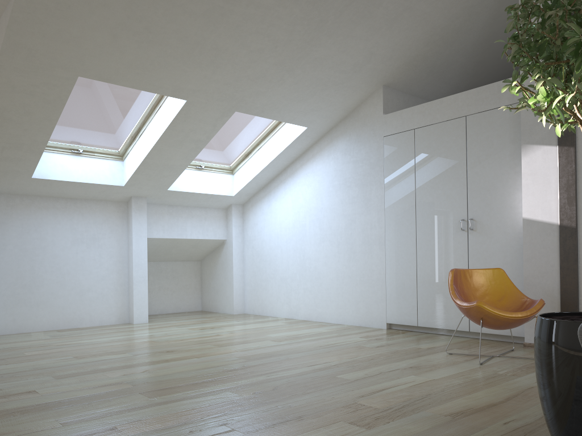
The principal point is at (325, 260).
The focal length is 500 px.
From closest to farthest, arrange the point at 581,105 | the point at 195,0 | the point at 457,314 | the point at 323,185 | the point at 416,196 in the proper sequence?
the point at 581,105, the point at 195,0, the point at 457,314, the point at 416,196, the point at 323,185

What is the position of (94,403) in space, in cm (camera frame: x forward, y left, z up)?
(290, 133, -83)

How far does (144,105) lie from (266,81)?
1.50 meters

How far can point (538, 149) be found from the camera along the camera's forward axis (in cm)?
439

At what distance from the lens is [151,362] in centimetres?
409

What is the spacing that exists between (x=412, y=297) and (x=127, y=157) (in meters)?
3.96

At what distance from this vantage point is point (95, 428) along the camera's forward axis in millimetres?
2456

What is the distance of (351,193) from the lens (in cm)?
627

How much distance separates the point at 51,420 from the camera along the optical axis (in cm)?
259

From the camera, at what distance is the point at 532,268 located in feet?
14.6

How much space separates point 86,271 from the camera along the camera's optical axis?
652cm

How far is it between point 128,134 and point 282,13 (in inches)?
107

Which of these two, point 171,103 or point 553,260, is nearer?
point 553,260

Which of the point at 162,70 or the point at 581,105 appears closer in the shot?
the point at 581,105

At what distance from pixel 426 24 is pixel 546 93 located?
11.5ft

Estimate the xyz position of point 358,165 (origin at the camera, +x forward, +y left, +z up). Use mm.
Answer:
(6177, -397, 1156)

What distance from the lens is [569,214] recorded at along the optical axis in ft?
13.7

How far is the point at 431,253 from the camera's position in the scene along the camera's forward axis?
5402 millimetres

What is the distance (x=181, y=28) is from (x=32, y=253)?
350 cm

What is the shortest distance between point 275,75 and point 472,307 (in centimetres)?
311

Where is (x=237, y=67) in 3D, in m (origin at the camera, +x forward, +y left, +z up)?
(4.94, 0.87, 1.88)

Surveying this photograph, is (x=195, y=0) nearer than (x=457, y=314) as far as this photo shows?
Yes

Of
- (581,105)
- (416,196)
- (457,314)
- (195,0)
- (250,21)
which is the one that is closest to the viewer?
(581,105)
